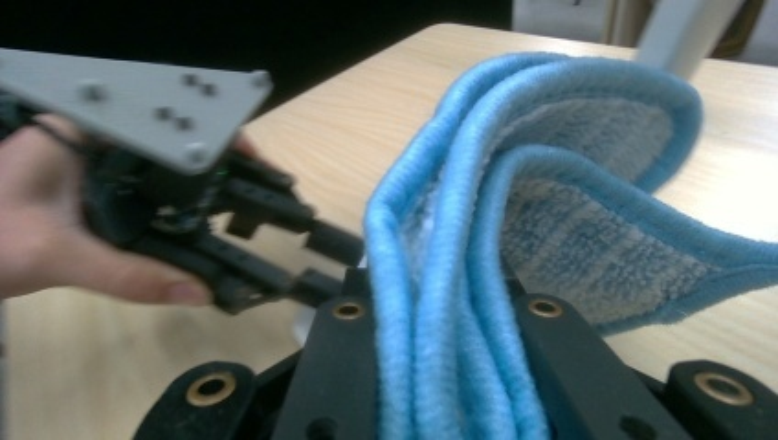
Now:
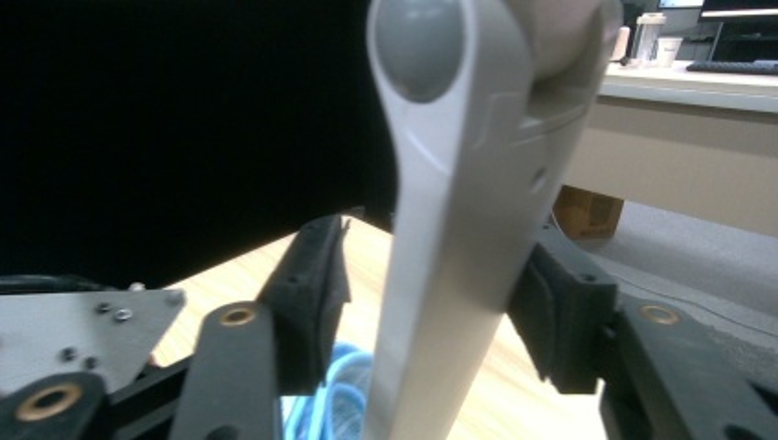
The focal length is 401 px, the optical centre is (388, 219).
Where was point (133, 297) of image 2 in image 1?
moved
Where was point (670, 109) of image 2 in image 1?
out of view
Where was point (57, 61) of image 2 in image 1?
out of view
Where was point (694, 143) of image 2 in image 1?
out of view
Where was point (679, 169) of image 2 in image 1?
out of view
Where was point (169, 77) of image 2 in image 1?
out of view
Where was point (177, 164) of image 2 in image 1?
out of view
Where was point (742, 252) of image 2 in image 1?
out of view
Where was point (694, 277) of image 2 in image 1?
out of view
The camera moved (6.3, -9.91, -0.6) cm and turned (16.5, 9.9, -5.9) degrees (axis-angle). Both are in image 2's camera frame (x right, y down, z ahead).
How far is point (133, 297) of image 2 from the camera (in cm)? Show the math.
Same point in image 1: it moved, so can't triangulate
Depth ≈ 16.0 cm
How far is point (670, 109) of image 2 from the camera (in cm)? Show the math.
Same point in image 1: out of view, so can't triangulate
Depth ≈ 117.9 cm
